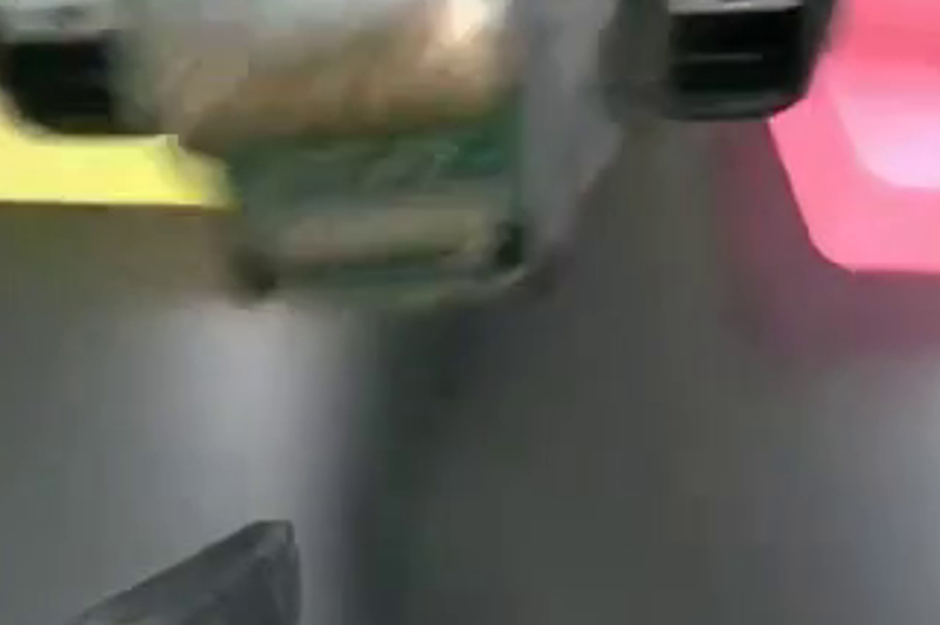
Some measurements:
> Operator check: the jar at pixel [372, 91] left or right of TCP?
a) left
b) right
a
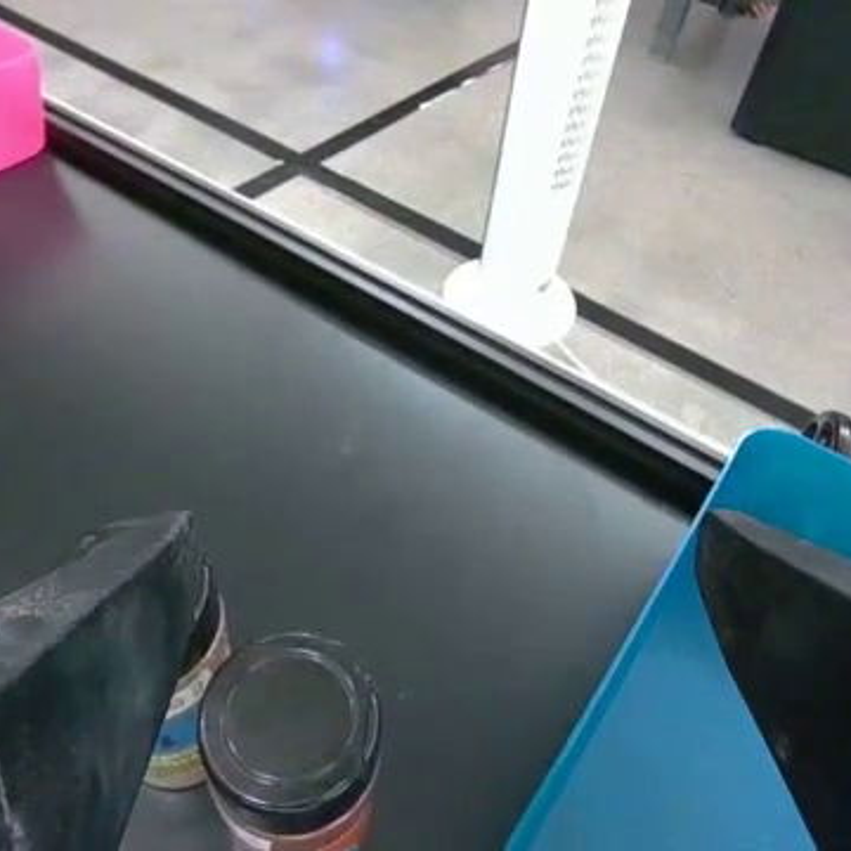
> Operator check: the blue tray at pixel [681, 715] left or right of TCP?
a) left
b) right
b
